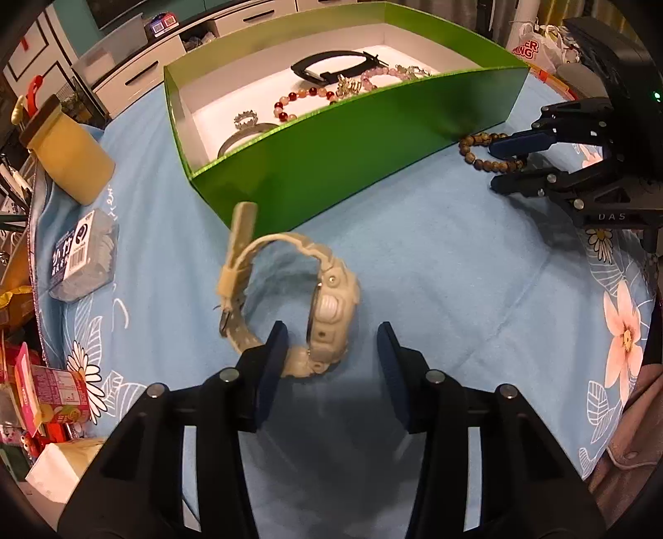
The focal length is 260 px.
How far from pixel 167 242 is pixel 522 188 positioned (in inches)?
9.96

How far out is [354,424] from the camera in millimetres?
112

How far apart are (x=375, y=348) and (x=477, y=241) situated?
9.3 cm

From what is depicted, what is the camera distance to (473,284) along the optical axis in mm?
134

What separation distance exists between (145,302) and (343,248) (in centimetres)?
14.1

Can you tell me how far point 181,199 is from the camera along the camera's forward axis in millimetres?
170

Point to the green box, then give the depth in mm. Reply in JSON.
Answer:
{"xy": [373, 149], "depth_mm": 129}

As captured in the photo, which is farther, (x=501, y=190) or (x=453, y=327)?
(x=501, y=190)

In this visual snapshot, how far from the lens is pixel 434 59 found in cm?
21.0

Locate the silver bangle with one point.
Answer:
(243, 134)

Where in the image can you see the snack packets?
[45,389]

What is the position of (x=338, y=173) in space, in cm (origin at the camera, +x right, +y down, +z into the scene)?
(0.4, -4.8, 13.3)

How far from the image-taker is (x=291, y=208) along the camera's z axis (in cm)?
13.5

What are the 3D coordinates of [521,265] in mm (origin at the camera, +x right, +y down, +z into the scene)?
(127, 2, 135)

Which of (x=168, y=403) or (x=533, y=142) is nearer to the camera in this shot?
(x=168, y=403)

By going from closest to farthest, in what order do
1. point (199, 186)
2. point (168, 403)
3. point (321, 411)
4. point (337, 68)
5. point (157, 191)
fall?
point (168, 403)
point (199, 186)
point (321, 411)
point (157, 191)
point (337, 68)

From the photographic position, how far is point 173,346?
130mm

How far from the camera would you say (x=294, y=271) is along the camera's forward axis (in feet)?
0.473

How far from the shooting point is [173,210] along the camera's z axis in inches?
6.56

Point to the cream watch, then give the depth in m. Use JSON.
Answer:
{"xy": [327, 307], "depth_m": 0.093}

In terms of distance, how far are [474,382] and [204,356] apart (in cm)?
15.4
